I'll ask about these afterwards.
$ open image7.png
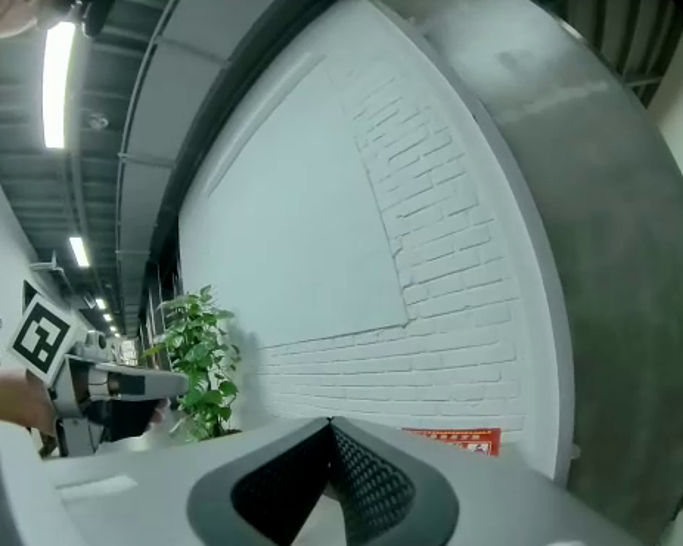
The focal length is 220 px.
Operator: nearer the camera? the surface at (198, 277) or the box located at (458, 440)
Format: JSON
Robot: {"estimate": "box located at (458, 440)"}
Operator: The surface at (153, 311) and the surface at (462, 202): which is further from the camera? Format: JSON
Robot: {"estimate": "surface at (153, 311)"}
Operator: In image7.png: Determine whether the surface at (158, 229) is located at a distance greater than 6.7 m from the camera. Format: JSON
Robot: {"estimate": false}
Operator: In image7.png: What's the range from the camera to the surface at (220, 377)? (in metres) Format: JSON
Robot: {"estimate_m": 1.42}
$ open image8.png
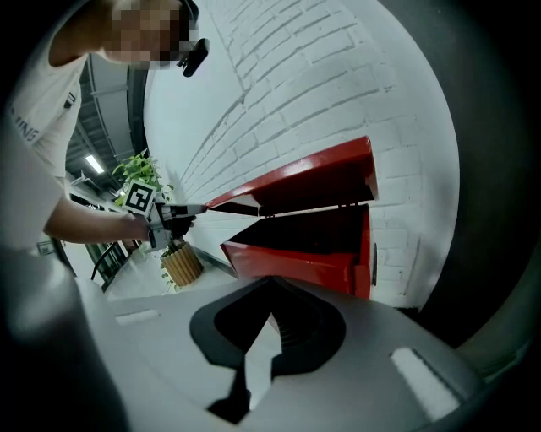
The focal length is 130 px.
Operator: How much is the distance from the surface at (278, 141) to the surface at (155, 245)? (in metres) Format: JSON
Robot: {"estimate_m": 0.41}
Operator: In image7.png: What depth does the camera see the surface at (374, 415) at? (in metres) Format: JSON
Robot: {"estimate_m": 0.85}
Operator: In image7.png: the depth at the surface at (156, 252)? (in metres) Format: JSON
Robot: {"estimate_m": 3.87}
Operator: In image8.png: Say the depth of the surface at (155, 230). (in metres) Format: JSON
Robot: {"estimate_m": 0.21}
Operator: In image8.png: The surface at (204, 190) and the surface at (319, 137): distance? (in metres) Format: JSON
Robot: {"estimate_m": 0.76}
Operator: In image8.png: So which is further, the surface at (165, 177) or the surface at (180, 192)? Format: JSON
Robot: {"estimate": "surface at (165, 177)"}
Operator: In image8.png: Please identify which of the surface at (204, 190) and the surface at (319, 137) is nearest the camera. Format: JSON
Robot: {"estimate": "surface at (319, 137)"}
